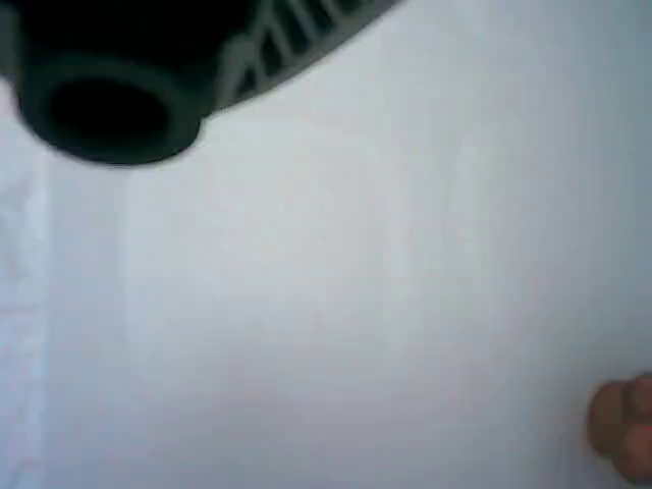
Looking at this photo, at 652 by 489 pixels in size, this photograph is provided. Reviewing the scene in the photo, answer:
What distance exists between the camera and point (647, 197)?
0.208m

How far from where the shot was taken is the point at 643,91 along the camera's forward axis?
0.647ft

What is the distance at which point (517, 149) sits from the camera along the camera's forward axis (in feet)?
0.670

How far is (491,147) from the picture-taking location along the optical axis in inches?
8.04

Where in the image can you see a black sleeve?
(107, 113)
